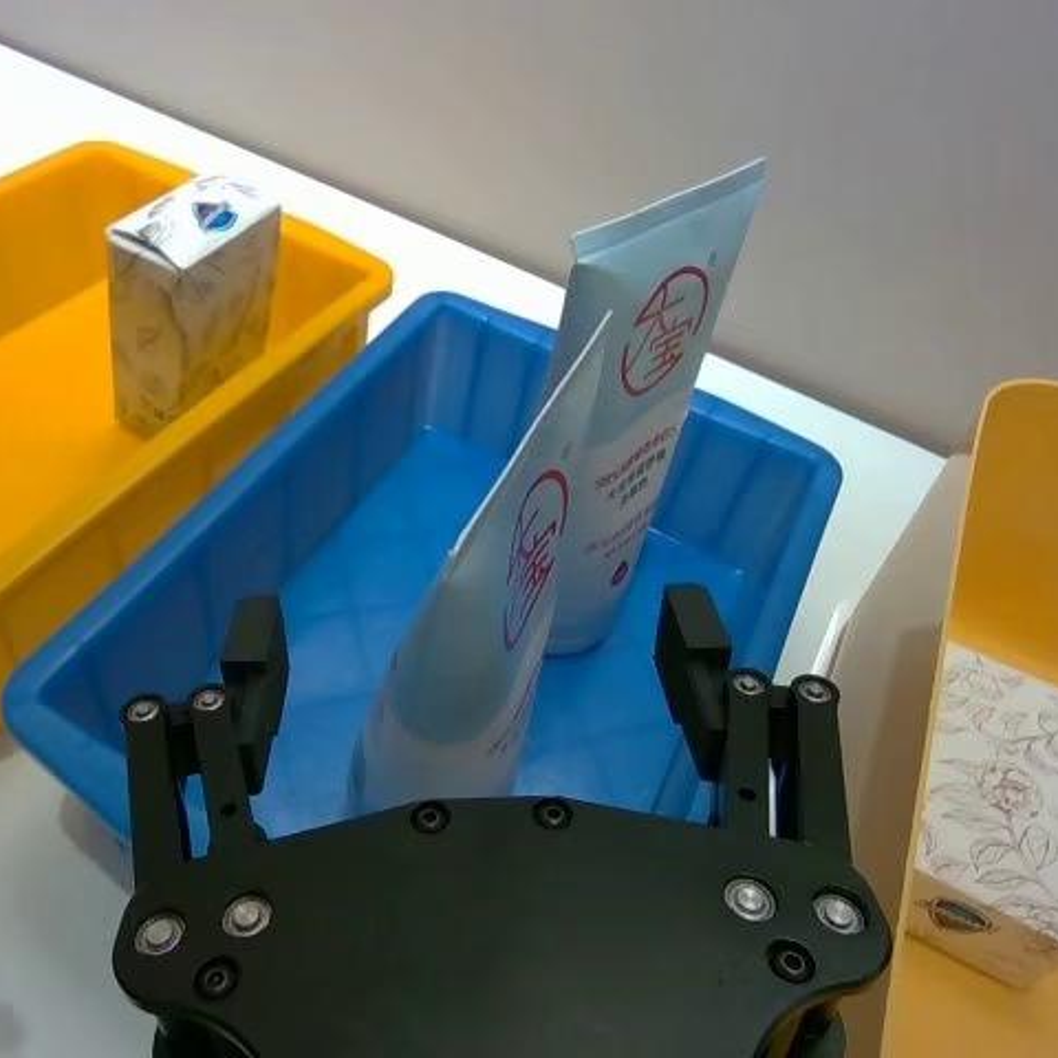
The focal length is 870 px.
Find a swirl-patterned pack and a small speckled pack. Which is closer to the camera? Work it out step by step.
Swirl-patterned pack: at (1001, 801), depth ≈ 27.3 cm
Small speckled pack: at (188, 300), depth ≈ 30.3 cm
Depths: 27.3 < 30.3
Answer: swirl-patterned pack
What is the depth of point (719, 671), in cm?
16.0
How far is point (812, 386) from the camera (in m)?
0.469
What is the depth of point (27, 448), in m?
0.361
